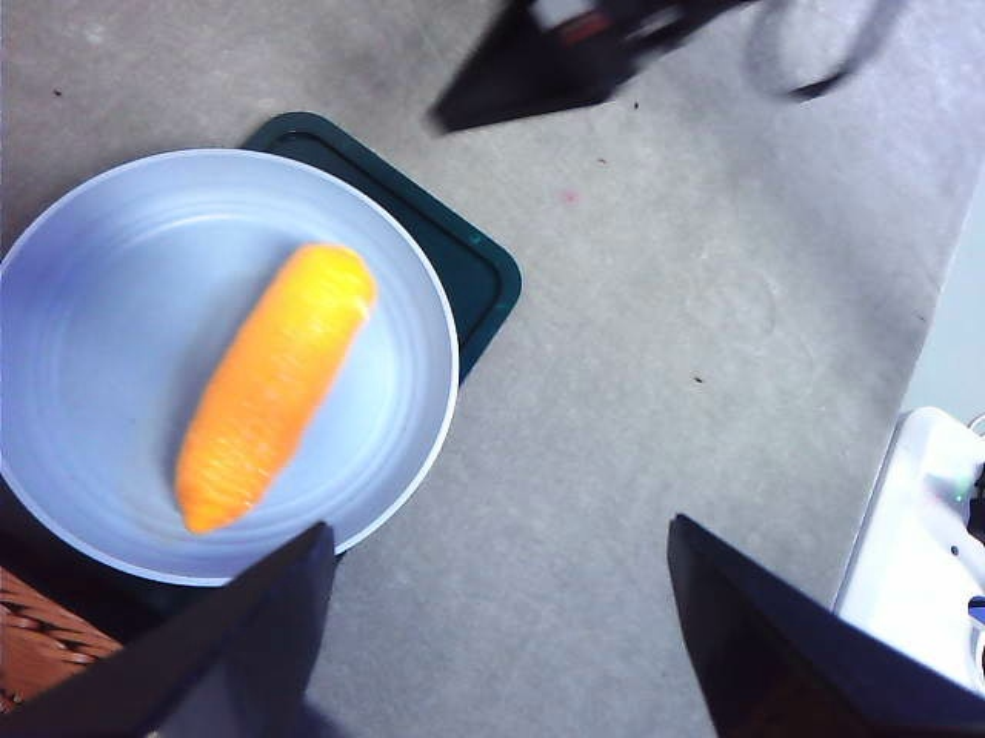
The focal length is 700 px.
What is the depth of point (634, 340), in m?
0.41
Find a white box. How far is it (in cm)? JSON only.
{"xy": [924, 525], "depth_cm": 42.9}
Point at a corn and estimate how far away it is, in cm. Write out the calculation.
Location: (279, 386)
Opposite edges: (189, 529), (345, 248)
Size in pixels = √((345 - 189)² + (529 - 248)²) = 321 px
Physical size ≈ 14.6 cm
Depth = focal length · physical size / size in pixels = 700 · 14.6 / 321 = 31.8 cm
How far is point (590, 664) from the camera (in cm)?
35.0
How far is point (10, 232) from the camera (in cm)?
33.2
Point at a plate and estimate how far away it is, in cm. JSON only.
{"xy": [108, 277], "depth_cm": 33.0}
